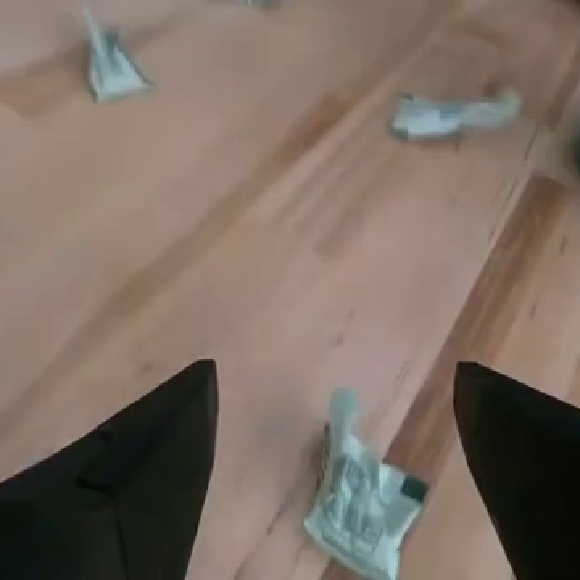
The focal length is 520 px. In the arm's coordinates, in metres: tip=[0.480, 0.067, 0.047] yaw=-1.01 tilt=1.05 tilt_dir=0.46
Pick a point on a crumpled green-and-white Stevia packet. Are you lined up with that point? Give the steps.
Crumpled green-and-white Stevia packet: at (360, 492)
Where the gripper would land, going straight down: (299, 467)
Offset right in the image ~ 0.015 m
Offset up in the image ~ -0.008 m
Image right, in the arm's axes = (cos(yaw), sin(yaw)) = (cos(-1.01), sin(-1.01)) = (0.532, -0.847)
Image up, in the arm's axes = (-sin(yaw), cos(yaw)) = (0.847, 0.532)
Move = offset right * image right + offset up * image up = 0.015 * (0.532, -0.847) + (-0.008) * (0.847, 0.532) = (0.001, -0.017) m
New position = tip + move = (0.480, 0.067) + (0.001, -0.017) = (0.481, 0.050) m
Length of the move = sqrt(0.001**2 + (-0.017)**2) = 0.017 m
Lined up (within 0.02 m)? 0.017 < 0.02, so yes
